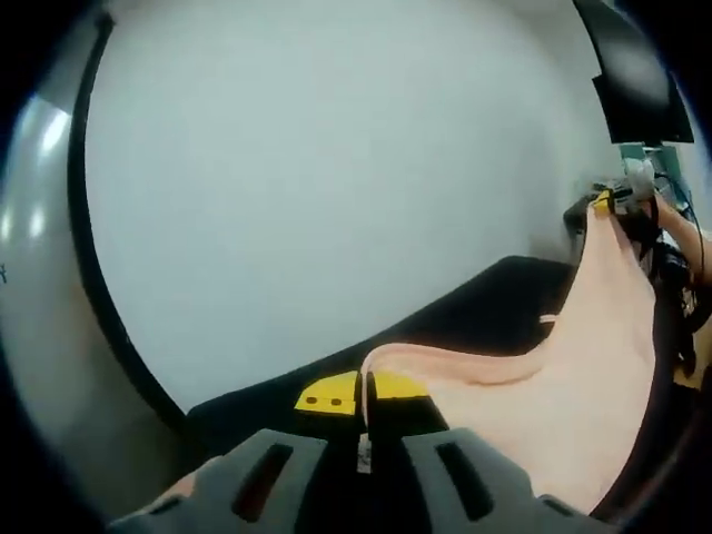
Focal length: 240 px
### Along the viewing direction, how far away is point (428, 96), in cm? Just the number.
55.6

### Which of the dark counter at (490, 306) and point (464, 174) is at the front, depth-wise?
dark counter at (490, 306)

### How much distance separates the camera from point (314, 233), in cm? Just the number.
52.6

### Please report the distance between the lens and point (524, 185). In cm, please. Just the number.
76.7

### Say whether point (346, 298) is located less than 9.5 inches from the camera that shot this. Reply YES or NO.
NO.

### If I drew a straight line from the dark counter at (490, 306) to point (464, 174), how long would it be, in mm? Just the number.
406

